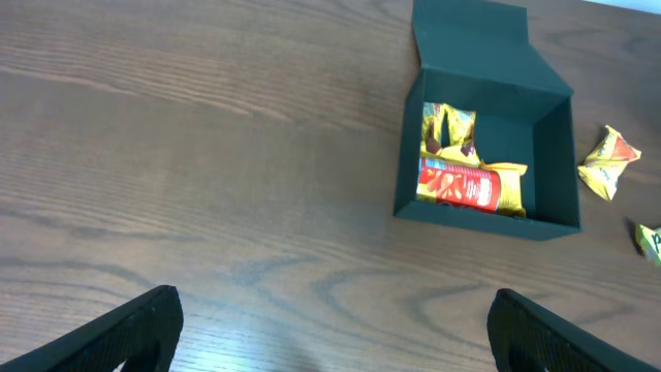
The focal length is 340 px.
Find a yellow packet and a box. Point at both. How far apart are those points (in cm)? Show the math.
Yellow packet: at (614, 154), depth ≈ 46.6 cm
Box: at (485, 73), depth ≈ 42.8 cm
Difference across the image ≈ 22.2 cm
Depth difference = 46.6 − 42.8 = 3.8 cm
Distance = √(difference across the image² + depth difference²) = √(22.2² + 3.8²) = 22.5 cm
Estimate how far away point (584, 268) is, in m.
0.437
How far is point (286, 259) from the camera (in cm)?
41.0
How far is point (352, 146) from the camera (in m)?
0.468
